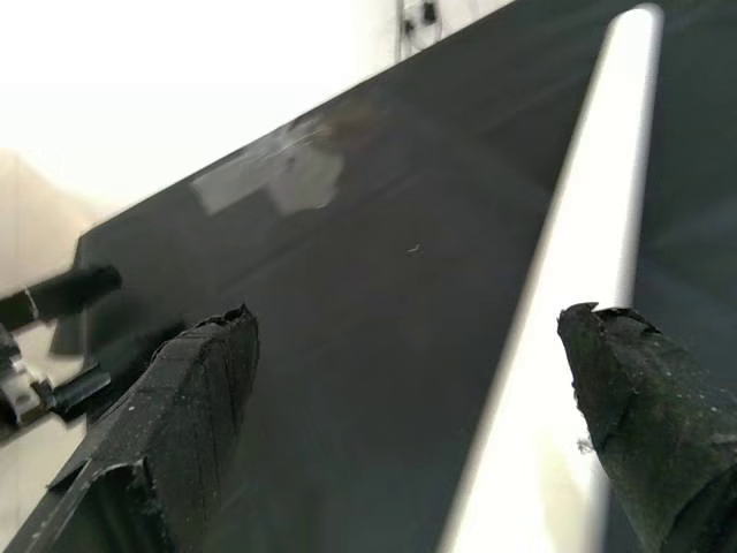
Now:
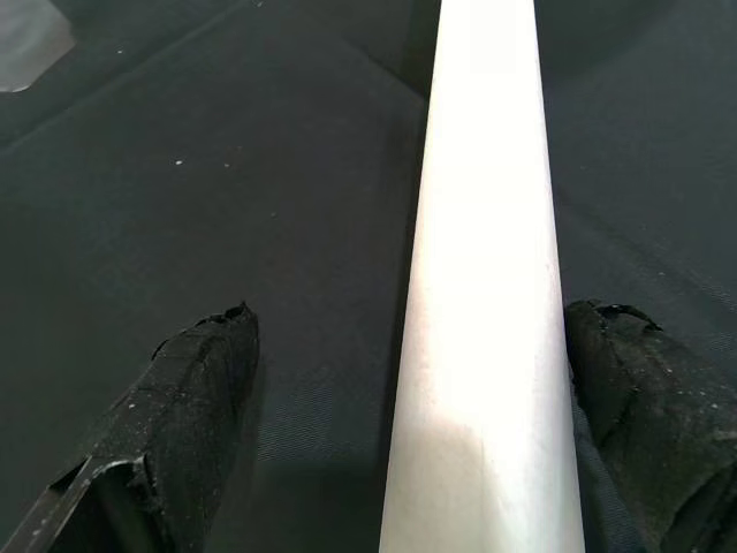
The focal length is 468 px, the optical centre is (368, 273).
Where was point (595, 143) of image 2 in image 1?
[707, 244]
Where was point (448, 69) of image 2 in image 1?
[590, 195]
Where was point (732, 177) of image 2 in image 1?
out of view
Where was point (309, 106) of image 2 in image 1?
[495, 216]
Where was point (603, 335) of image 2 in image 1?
on the gripper
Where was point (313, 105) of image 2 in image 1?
[498, 216]
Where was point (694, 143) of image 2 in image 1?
out of view
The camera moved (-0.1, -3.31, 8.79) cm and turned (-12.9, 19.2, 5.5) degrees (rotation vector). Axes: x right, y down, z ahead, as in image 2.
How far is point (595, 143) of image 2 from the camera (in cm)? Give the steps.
In image 1: (707, 244)
Lens distortion: small
Without the rotation = (707, 244) rotated by (12.9, -19.2, -5.5) degrees = (509, 125)
Disparity in x = 509 − 595 = -86 px
Pixels from centre = 509 − 368 = 141 px
Depth = (focal length × move right − pixels from centre × move ahead) / disparity = (468 × (-0.1) − 141 × 8.79) / (-86) = (-46.8 − 1239.39) / (-86) = -1286.19 / (-86) = 15.0 cm
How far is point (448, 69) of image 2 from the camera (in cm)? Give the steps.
In image 1: (590, 195)
Lens distortion: small
Without the rotation = (590, 195) rotated by (12.9, -19.2, -5.5) degrees = (414, 79)
Disparity in x = 414 − 448 = -34 px
Pixels from centre = 414 − 368 = 46 px
Depth = (focal length × move right − pixels from centre × move ahead) / disparity = (468 × (-0.1) − 46 × 8.79) / (-34) = (-46.8 − 404.34) / (-34) = -451.14 / (-34) = 13.3 cm
